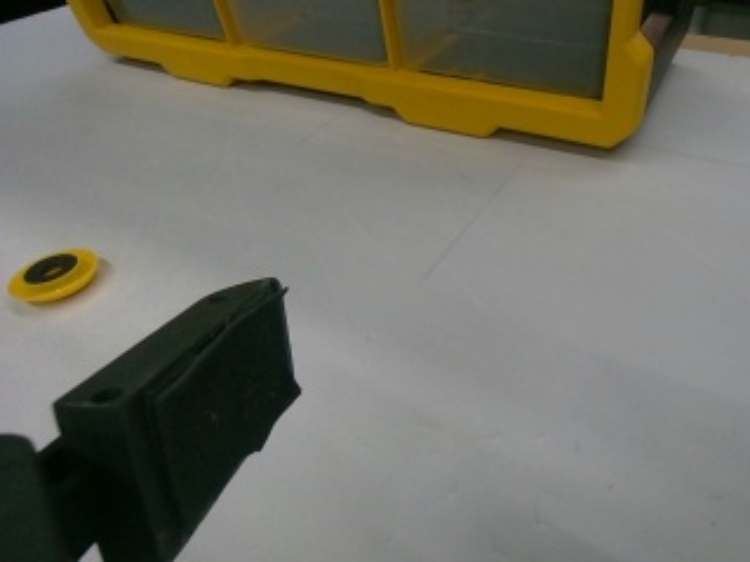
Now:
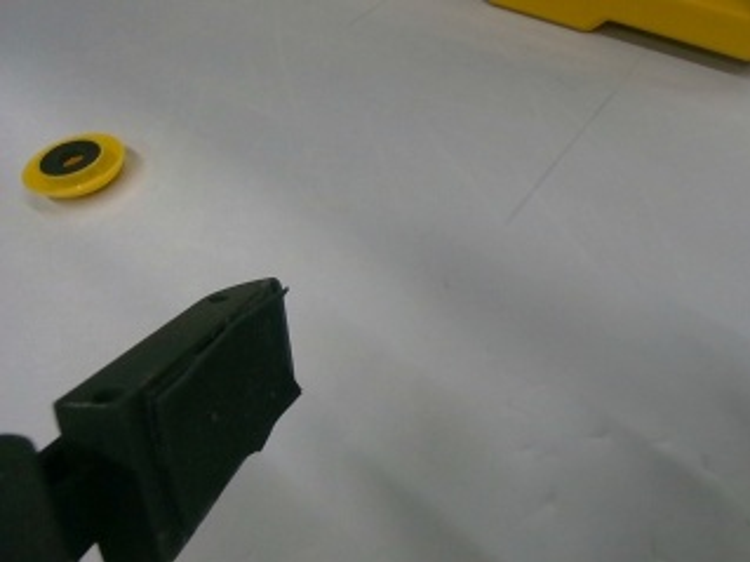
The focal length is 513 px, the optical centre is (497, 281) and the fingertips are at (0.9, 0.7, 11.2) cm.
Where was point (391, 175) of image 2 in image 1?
[324, 259]
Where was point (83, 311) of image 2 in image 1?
[58, 390]
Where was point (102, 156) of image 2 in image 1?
[78, 265]
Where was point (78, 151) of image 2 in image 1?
[58, 263]
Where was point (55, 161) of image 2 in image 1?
[37, 272]
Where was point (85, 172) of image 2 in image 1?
[63, 279]
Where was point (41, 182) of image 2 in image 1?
[24, 290]
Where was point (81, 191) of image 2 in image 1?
[58, 295]
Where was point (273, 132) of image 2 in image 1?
[226, 235]
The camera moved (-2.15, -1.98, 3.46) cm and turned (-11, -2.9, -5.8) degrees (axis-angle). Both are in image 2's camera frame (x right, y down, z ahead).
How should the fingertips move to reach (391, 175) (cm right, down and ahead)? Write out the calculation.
In image 1: (324, 259)
Lens distortion: small
Without the rotation = (324, 259) rotated by (11, 2.9, 5.8) degrees = (356, 143)
Disparity in x = 356 - 391 = -35 px
Pixels from centre = 356 - 497 = -141 px
Depth = (focal length * move right - pixels from centre * move ahead) / disparity = (513 * (-2.15) - (-141) * 3.46) / (-35) = (-1102.95 - (-487.86)) / (-35) = -615.09 / (-35) = 17.6 cm
Right of the camera = (x - centre x) * depth / focal length = (391 - 497) * 17.6 / 513 = -3.6 cm
Down from the camera = (y - centre y) * depth / focal length = (175 - 281) * 17.6 / 513 = -3.6 cm
Offset = (right, down, depth) - fingertips = (-3.6, -3.6, 17.6) - (0.9, 0.7, 11.2) = (-4.5, -4.3, 6.4) cm
Would the fingertips close on that exact spot? no
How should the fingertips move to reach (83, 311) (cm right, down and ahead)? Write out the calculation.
In image 1: (58, 390)
Lens distortion: small
Without the rotation = (58, 390) rotated by (11, 2.9, 5.8) degrees = (103, 247)
Disparity in y = 247 - 311 = -64 px
Pixels from centre = 247 - 281 = -34 px
Depth = (focal length * move down - pixels from centre * move ahead) / disparity = (513 * (-1.98) - (-34) * 3.46) / (-64) = (-1015.74 - (-117.64)) / (-64) = -898.1 / (-64) = 14.0 cm
Right of the camera = (x - centre x) * depth / focal length = (83 - 497) * 14.0 / 513 = -11.3 cm
Down from the camera = (y - centre y) * depth / focal length = (311 - 281) * 14.0 / 513 = 0.8 cm
Offset = (right, down, depth) - fingertips = (-11.3, 0.8, 14.0) - (0.9, 0.7, 11.2) = (-12.2, 0.1, 2.8) cm
Would the fingertips close on that exact spot? no
